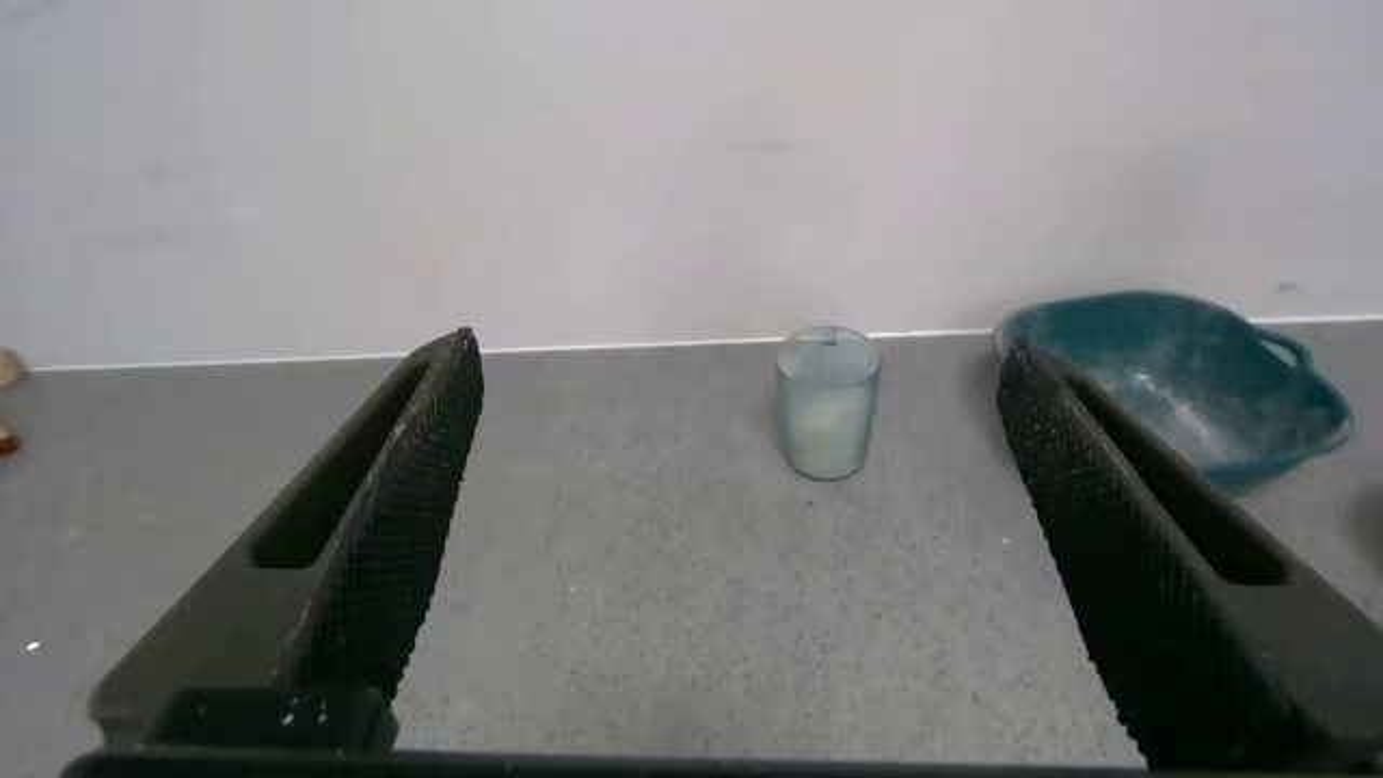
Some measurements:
(1) is the cup thinner than 110 mm across
True or false?
Solution: true
(2) How far away from the viewer does the dish sit?
Solution: 607 mm
(3) how far is the dish near (1178, 383) from the cup near (828, 400) in real life
Solution: 332 mm
(4) how long the cup is?
Solution: 130 mm
(5) Tell me the distance from the viewpoint to the cup.
Solution: 536 mm
